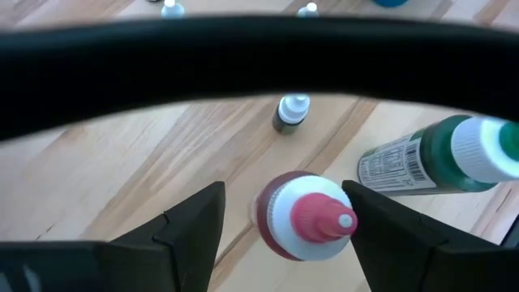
[request] State the distance between the gripper fingertips and the small white-capped bottle near (x=173, y=11). Give it in centimetres. A rough figure will do. Number only.
[reply] 17
[request] The white cap near (x=294, y=104): how far in front of the fingers, along the direction the hand points, in centimetres? A rough figure will do. Number only.
[reply] 6
[request] which way in the cam pic up or down so the jaws face the white cap near (x=294, y=104)
[reply] up
[request] Compared with the jaws, is the white cap near (x=294, y=104) on the left or the right?
[reply] right
